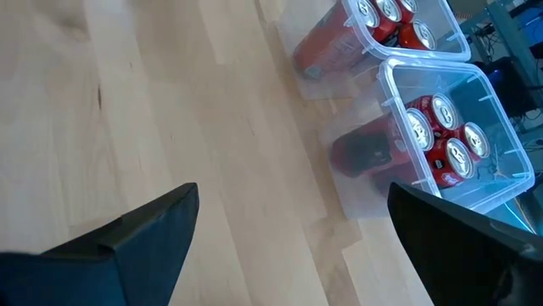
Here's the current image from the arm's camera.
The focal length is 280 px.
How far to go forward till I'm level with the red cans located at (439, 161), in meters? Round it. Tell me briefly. Close to 0.23 m.
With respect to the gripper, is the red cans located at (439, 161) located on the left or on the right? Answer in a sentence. I'd say right.
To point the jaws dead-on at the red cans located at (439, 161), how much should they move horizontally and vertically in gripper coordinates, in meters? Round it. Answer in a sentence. Move the gripper 0.20 m right and 0.08 m down.
